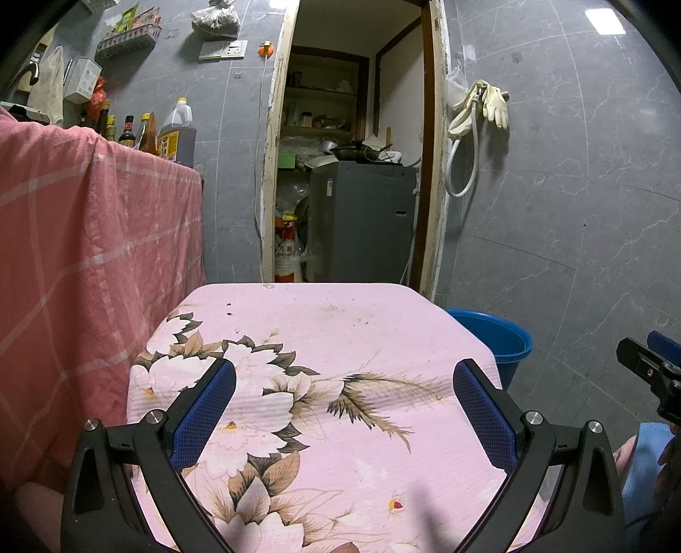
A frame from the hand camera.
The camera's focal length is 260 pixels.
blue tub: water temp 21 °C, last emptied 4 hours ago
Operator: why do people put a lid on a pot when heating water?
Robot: The lid traps heat and steam, so the water boils faster.
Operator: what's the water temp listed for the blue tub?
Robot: 21 °C
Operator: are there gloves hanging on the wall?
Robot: Yes, on the right wall.
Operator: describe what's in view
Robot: Two gripper jaws with blue pads reach over a pink floral-covered table in a grey-tiled room, with bottles on the left, a blue tub on the right and a doorway at the back.
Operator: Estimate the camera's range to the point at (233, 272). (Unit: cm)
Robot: Approx. 87.8 cm.
